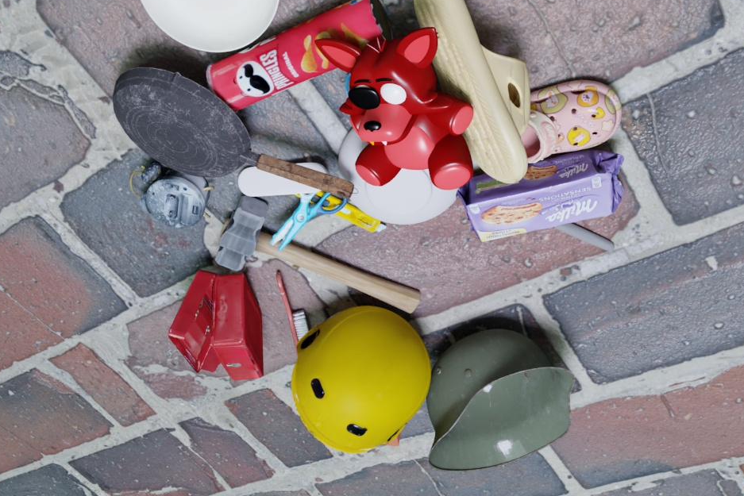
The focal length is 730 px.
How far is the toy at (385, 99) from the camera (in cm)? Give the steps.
Opposite edges: (433, 28), (433, 185)
Physical size across the view ≈ 18.2 cm
Size in pixels = 185 − 28 = 157 px
Depth = focal length × physical size ÷ size in pixels = 730 × 18.2 ÷ 157 = 84.6 cm
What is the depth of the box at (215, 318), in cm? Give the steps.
Opposite edges: (235, 273), (235, 380)
Physical size across the view ≈ 16.9 cm
Size in pixels = 380 − 273 = 107 px
Depth = focal length × physical size ÷ size in pixels = 730 × 16.9 ÷ 107 = 115.3 cm
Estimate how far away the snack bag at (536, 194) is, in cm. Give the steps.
Opposite edges: (459, 193), (622, 159)
Physical size across the view ≈ 22.0 cm
Size in pixels = √((622 − 459)² + (193 − 159)²) = 167 px
Depth = focal length × physical size ÷ size in pixels = 730 × 22.0 ÷ 167 = 96.2 cm
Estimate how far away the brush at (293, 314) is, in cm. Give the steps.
Opposite edges: (277, 270), (297, 343)
Physical size across the view ≈ 12.4 cm
Size in pixels = √((297 − 277)² + (343 − 270)²) = 76 px
Depth = focal length × physical size ÷ size in pixels = 730 × 12.4 ÷ 76 = 119.1 cm
